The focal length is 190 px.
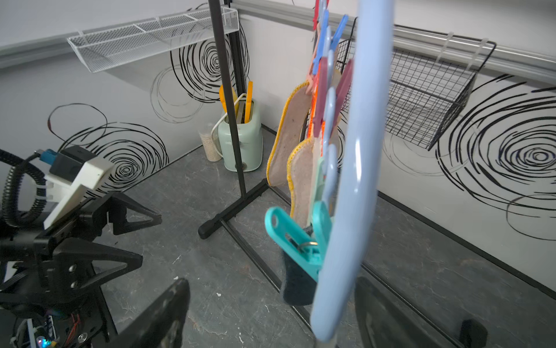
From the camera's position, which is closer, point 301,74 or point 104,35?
point 104,35

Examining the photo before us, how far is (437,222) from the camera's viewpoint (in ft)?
1.927

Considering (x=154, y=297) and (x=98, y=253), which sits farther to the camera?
(x=154, y=297)

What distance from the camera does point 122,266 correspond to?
0.791 feet

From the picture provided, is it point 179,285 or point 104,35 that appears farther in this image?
point 104,35

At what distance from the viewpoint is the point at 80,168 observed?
228 mm

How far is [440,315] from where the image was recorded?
0.424 m

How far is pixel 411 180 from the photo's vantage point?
1.936 feet

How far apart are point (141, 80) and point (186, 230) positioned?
45.9cm

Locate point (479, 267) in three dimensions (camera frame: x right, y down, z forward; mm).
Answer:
(516, 219, 484)

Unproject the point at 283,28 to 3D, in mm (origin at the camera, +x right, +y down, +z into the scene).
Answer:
(37, -432, 621)

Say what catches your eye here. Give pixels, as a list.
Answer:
- teal peg (296, 238)

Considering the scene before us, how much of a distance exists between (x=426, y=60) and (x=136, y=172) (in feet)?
3.026

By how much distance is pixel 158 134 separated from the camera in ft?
2.385

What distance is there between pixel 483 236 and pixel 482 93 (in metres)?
0.361

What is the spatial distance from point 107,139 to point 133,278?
41.3 cm

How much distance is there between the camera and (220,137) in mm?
615

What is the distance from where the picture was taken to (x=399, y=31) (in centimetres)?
40.6
